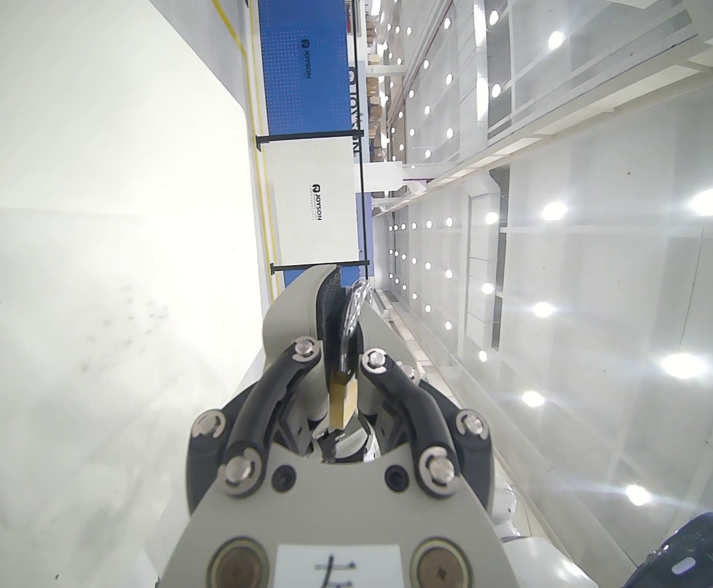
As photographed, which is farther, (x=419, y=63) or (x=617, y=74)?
(x=419, y=63)

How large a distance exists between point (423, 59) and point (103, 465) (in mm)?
12772

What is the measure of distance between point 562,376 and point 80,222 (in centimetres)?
871.4

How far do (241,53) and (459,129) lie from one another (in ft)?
26.708

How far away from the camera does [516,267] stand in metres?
7.578

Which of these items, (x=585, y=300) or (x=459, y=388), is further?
(x=459, y=388)

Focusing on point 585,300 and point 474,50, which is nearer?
point 585,300

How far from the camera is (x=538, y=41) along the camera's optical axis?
5650mm

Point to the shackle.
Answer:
(357, 297)

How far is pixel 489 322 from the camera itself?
8551 mm

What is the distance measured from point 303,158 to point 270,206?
26.20 inches

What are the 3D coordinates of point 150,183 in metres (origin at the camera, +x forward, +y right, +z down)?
(0.297, -0.228, -0.129)

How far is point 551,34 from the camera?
529.1 cm

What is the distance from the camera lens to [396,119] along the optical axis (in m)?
10.352

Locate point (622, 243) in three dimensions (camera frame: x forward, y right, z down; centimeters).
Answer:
(498.7, 553.6, -103.0)

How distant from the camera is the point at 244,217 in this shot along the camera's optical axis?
0.611 metres

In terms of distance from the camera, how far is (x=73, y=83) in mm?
194

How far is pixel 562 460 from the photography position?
6562mm
